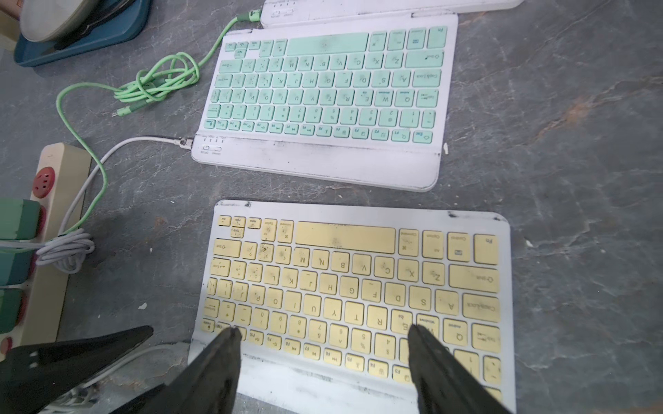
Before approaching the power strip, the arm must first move 32.2 centimetres left and 0.1 centimetres up.
